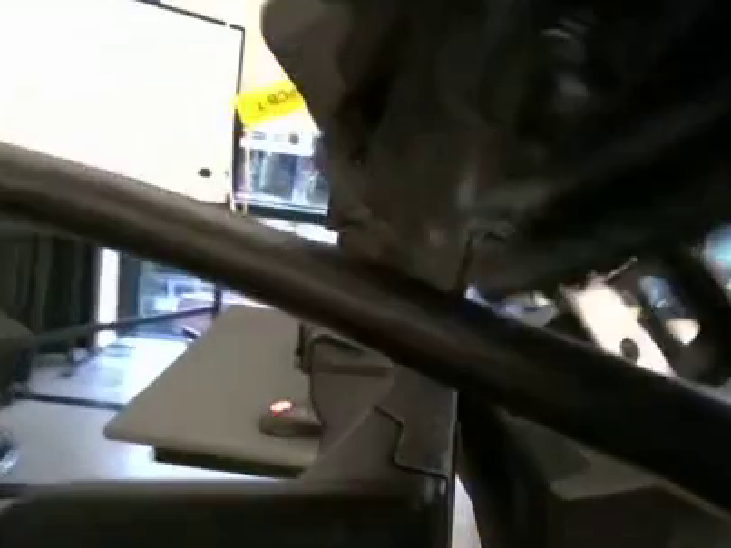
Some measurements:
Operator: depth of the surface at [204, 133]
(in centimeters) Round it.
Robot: 289 centimeters
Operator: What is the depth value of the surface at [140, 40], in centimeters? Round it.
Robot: 254 centimeters
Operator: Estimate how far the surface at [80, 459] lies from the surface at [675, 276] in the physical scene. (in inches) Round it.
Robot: 99 inches
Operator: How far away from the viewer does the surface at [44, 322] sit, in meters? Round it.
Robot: 2.64 meters
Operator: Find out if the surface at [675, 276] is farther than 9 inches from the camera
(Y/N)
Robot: N
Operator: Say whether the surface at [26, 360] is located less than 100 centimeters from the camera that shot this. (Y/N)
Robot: N
